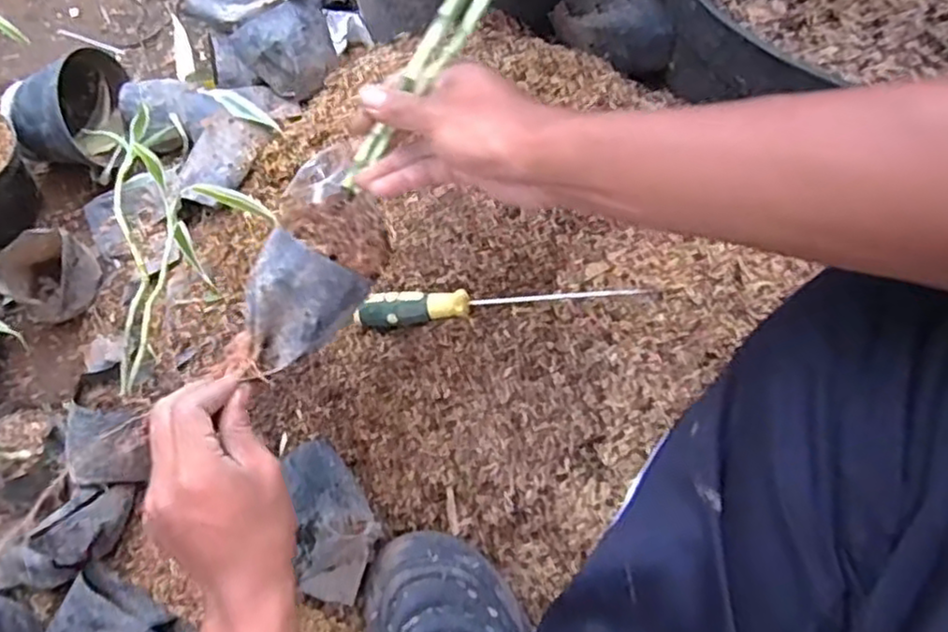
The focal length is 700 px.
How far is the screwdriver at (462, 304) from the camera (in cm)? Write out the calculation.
Edge pixels: (357, 312), (650, 295)
Actual size across the view ≈ 23.2 cm
Size in pixels = sqrt((650 - 357)^2 + (312 - 295)^2) = 293 px
Distance from the camera = focal length * actual size / size in pixels = 700 * 23.2 / 293 = 55.4 cm
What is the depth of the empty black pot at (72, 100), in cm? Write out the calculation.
Edge pixels: (0, 108), (117, 108)
Actual size across the view ≈ 12.9 cm
Size in pixels = 117 - 0 = 117 px
Distance from the camera = focal length * actual size / size in pixels = 700 * 12.9 / 117 = 77.2 cm
